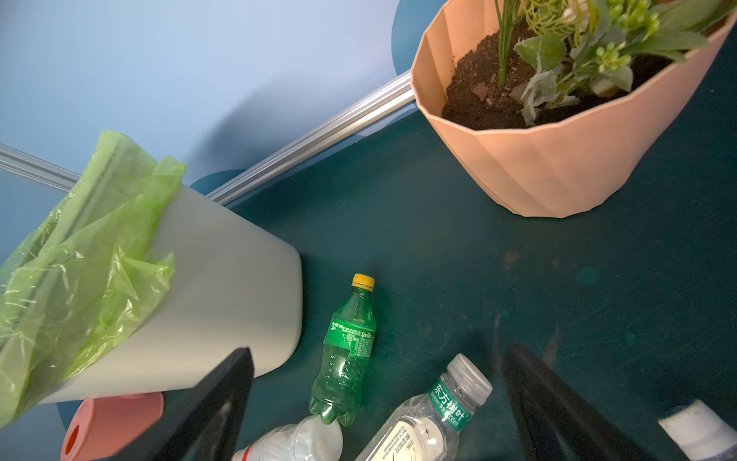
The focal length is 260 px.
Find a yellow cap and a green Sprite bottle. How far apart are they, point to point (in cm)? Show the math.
Yellow cap: at (362, 281), depth ~ 35.2 cm
Green Sprite bottle: at (351, 332), depth ~ 31.8 cm
Difference across the image ~ 5.2 cm
Depth difference = 35.2 - 31.8 = 3.4 cm
Distance = sqrt(difference across the image**2 + depth difference**2) = sqrt(5.2**2 + 3.4**2) = 6.2 cm
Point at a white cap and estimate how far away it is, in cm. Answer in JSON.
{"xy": [474, 385], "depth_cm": 24.0}
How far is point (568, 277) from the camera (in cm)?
26.2
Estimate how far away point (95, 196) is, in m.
0.232
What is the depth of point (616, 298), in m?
0.237
